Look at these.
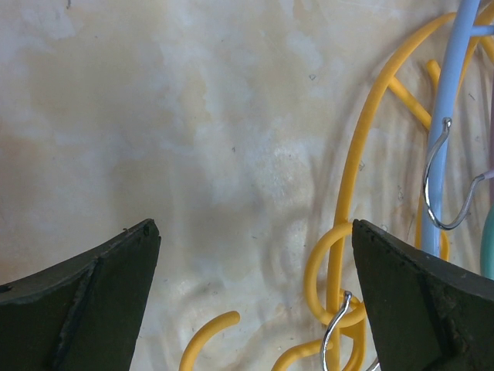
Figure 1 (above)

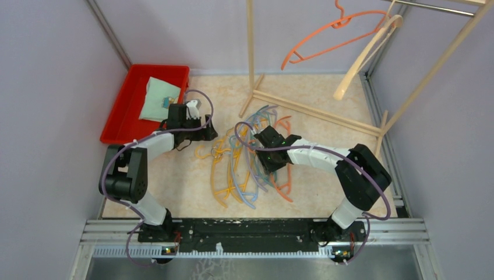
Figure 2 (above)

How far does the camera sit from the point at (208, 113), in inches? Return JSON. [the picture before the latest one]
{"answer_in": 7.0}

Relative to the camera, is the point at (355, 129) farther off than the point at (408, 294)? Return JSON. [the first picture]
{"answer": true}

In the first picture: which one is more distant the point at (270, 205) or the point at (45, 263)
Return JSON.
{"answer": "point at (270, 205)"}

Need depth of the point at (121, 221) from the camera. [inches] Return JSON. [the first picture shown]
{"answer_in": 6.7}

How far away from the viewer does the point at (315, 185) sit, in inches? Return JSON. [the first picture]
{"answer_in": 7.9}

